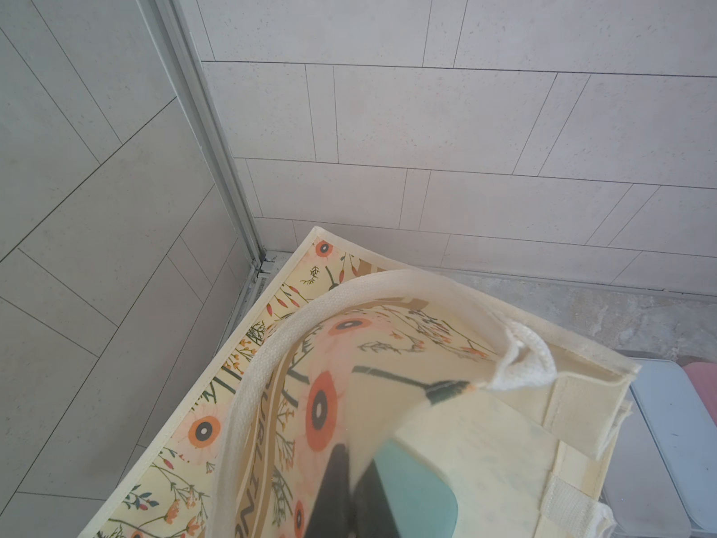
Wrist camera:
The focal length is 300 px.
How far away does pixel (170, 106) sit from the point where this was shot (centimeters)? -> 39.6cm
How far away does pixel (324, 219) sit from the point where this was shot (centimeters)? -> 56.2cm
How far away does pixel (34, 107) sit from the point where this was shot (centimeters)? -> 25.5cm
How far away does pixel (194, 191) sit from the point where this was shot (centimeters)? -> 45.1cm
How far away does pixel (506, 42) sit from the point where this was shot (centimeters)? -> 34.7cm
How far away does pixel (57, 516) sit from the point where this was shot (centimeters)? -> 28.3cm
